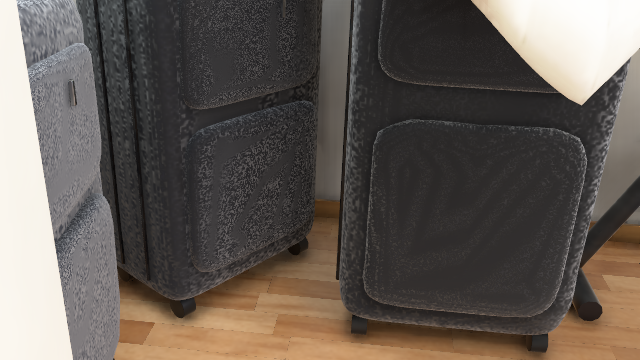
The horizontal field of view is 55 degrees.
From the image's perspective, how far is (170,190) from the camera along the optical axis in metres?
1.09

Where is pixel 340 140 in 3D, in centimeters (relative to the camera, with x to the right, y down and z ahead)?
(5.3, -10.2, 157.9)

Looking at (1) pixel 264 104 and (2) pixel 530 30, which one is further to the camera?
(1) pixel 264 104

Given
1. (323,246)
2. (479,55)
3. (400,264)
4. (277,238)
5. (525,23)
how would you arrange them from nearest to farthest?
(525,23) → (479,55) → (400,264) → (277,238) → (323,246)

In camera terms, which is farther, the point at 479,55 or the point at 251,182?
the point at 251,182

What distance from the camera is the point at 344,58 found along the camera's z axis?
1.49 m

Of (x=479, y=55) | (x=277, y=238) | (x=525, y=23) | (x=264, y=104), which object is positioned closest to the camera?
(x=525, y=23)

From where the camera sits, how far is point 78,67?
0.79 meters

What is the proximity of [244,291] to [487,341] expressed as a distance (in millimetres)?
513

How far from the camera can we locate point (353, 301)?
1155mm

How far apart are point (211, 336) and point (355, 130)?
0.50 meters

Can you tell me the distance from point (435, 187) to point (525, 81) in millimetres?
218

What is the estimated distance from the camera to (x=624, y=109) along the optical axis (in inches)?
57.83

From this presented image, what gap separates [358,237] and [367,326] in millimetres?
238

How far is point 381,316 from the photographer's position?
3.790ft

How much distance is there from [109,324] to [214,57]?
1.526 ft

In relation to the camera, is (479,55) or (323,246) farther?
(323,246)

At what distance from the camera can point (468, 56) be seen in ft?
3.04

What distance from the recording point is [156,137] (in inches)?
41.43

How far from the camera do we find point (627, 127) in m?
1.49

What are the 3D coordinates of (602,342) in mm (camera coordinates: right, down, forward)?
(558, 321, 1213)

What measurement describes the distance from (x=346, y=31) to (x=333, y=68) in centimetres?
9.5

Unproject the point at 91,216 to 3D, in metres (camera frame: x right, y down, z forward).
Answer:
(-0.313, 0.050, 0.841)
